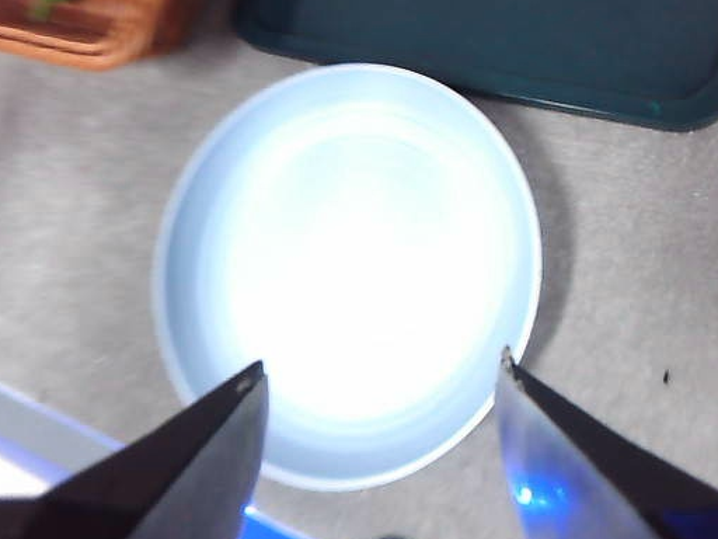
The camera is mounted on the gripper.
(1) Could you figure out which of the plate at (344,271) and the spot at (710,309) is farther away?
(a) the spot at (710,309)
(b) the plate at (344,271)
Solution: b
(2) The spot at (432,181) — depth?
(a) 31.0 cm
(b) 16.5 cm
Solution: a
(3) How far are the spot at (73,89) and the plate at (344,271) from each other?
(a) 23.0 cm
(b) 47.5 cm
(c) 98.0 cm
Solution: a
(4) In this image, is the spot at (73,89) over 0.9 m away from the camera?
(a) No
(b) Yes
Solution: a
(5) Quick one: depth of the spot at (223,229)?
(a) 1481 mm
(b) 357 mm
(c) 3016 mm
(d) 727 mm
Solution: b
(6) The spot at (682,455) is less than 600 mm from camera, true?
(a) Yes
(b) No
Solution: a
